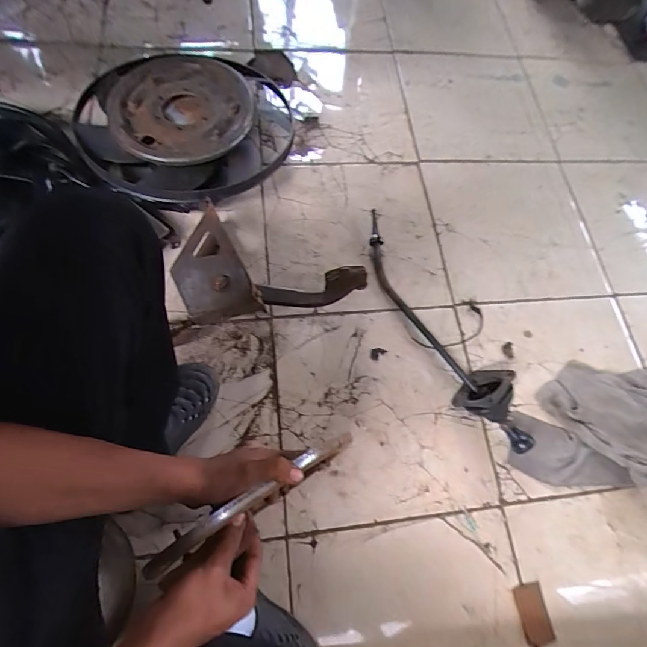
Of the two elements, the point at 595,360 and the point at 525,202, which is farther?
the point at 525,202

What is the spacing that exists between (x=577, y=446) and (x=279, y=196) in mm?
800

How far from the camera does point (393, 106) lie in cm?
90.7

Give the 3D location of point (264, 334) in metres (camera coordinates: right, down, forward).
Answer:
(-0.119, 0.021, 0.767)

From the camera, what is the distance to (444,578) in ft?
2.169

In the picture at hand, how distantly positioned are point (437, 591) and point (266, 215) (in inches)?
31.10

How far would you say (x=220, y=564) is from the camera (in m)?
0.375

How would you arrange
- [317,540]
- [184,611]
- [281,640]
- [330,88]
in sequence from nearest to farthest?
1. [184,611]
2. [281,640]
3. [317,540]
4. [330,88]

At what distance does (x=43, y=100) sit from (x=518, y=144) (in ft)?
3.565

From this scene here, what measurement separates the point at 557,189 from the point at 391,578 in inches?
36.50

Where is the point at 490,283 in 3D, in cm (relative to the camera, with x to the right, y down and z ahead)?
(36.7, -8.8, 84.3)

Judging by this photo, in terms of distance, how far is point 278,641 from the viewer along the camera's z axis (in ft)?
1.752

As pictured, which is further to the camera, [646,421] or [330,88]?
[330,88]

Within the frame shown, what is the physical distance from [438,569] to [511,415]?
315 millimetres

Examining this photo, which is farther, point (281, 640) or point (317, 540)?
point (317, 540)

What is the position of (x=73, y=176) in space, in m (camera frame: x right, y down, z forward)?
(-0.460, -0.270, 0.705)

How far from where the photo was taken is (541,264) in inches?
34.54

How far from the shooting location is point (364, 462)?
710 mm

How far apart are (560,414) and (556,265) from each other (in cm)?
34.6

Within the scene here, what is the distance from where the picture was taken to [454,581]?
660 mm

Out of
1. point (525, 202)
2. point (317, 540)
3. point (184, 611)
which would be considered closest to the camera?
point (184, 611)

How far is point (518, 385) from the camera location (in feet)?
2.558

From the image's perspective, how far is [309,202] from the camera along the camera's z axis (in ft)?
2.887
